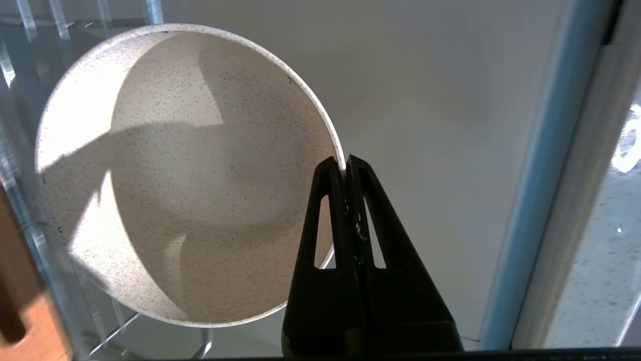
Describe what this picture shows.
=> A black gripper is at the rim of a pale, round, bowl-like container, with a metal wire rack beside it and a plain grey surface behind.
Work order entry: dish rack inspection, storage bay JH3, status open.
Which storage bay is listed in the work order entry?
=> JH3
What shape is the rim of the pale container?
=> Round
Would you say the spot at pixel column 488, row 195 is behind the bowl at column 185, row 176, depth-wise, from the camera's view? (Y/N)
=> Y
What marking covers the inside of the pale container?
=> Small dark speckles
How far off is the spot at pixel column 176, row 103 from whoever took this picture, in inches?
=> around 6.3 in
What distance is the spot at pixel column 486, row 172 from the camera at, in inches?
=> around 8.9 in
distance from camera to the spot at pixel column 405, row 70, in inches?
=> around 8.6 in
